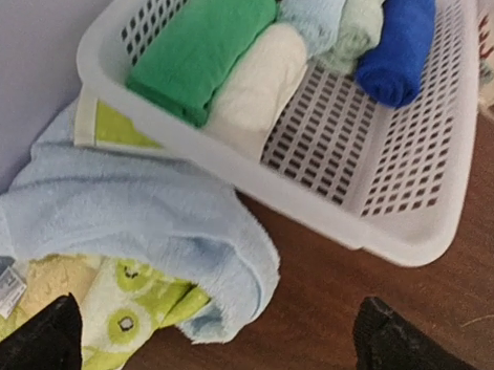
What distance is the pale blue towel @ column 159, row 212 from the robot's fingertips?
[A] 10.1 cm [B] 4.6 cm
A
Exercise: find the lateral displacement from the fingertips to the white basket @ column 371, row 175.
[A] right: 13.4 cm [B] left: 13.4 cm
A
How far forward until the jaws are level with the white basket?
[A] 18.6 cm [B] 37.9 cm
A
